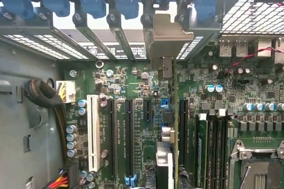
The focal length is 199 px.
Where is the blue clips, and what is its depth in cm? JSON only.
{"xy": [129, 1], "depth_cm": 10.4}
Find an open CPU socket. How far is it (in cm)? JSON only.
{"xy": [260, 177], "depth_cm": 23.8}
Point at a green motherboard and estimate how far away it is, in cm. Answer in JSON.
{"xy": [141, 128], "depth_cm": 23.2}
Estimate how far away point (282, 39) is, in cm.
19.7
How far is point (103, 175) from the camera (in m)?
0.24
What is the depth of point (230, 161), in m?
0.24
